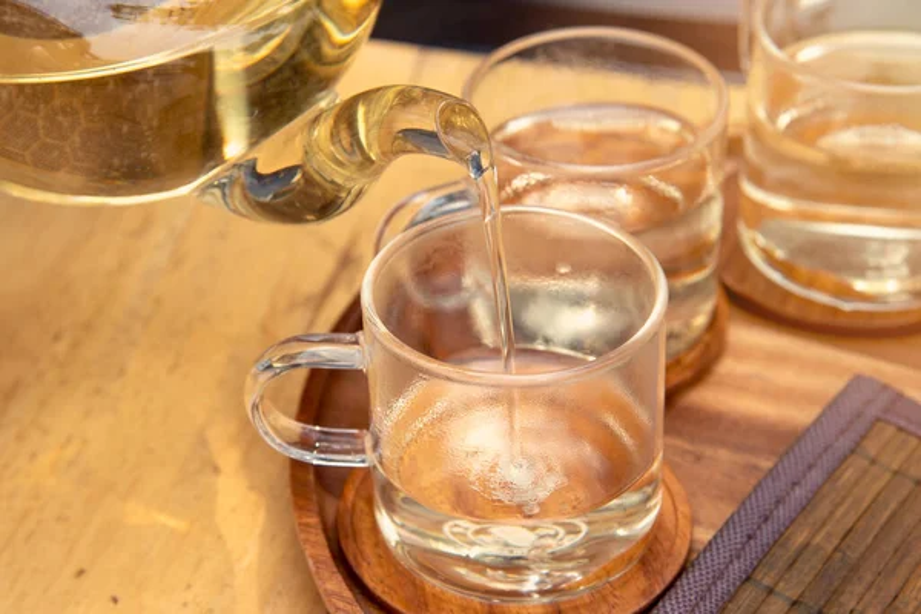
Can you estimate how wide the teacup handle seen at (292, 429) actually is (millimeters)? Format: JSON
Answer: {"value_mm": 28}
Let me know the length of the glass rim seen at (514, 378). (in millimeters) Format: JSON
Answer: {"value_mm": 66}
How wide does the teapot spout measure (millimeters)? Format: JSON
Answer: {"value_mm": 21}
